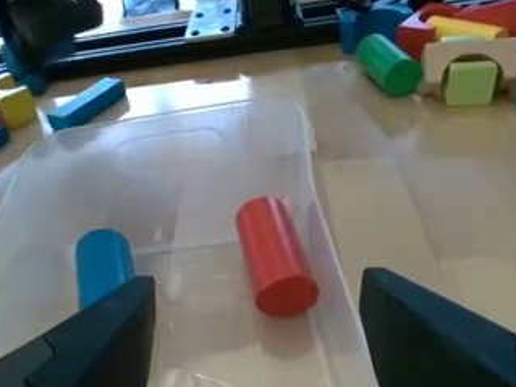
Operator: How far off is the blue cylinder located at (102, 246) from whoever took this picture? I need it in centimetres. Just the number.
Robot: 26.9
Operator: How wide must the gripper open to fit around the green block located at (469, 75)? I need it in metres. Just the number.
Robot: 0.032
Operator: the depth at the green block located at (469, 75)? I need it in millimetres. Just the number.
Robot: 366
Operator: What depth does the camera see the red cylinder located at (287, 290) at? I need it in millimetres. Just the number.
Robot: 237
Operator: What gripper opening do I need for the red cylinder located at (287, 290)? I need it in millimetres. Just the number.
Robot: 28
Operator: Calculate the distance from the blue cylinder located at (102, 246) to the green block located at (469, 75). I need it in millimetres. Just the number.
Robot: 283
